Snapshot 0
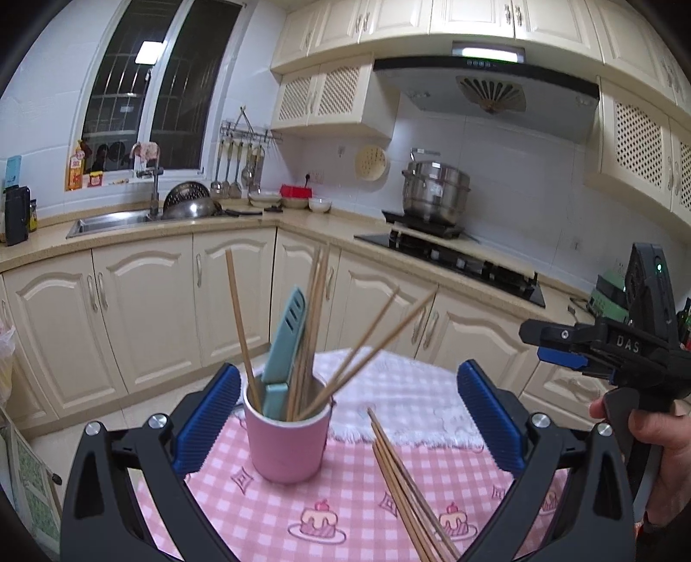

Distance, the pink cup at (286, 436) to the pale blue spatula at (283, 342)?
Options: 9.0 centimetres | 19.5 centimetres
9.0 centimetres
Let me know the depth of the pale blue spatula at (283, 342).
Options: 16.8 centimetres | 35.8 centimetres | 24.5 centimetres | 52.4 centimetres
24.5 centimetres
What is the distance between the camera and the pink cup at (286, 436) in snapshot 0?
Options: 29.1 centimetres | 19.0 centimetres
19.0 centimetres
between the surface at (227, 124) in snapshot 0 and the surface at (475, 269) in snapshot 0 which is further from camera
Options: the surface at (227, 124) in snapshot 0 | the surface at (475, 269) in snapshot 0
the surface at (227, 124) in snapshot 0
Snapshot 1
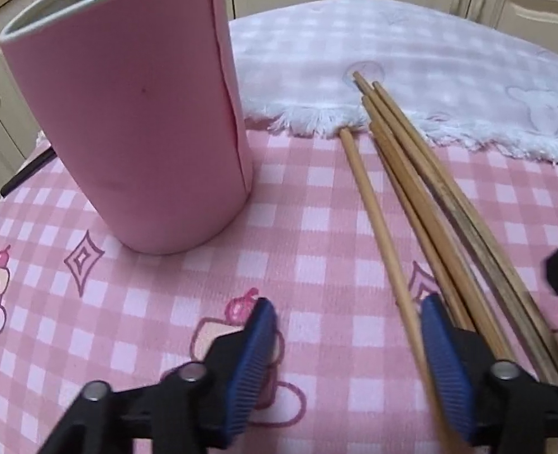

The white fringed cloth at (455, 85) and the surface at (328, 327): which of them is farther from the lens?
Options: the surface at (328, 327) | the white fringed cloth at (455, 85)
the white fringed cloth at (455, 85)
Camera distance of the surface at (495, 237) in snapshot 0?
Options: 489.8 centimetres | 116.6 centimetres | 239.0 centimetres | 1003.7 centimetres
116.6 centimetres
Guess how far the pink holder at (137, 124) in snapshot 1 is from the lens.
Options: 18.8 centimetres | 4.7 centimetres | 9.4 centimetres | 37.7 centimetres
9.4 centimetres
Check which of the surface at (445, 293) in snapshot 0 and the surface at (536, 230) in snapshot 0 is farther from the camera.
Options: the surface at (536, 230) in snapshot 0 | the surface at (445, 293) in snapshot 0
the surface at (536, 230) in snapshot 0
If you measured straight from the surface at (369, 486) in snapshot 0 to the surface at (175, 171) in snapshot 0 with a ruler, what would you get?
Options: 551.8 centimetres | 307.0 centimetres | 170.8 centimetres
170.8 centimetres
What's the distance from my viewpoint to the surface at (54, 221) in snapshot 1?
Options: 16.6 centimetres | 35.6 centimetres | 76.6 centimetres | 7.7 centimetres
16.6 centimetres
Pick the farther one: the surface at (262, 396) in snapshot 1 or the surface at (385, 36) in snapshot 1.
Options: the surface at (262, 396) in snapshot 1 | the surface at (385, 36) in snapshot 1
the surface at (385, 36) in snapshot 1
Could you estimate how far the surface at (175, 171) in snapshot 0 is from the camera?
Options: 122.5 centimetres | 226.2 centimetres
122.5 centimetres
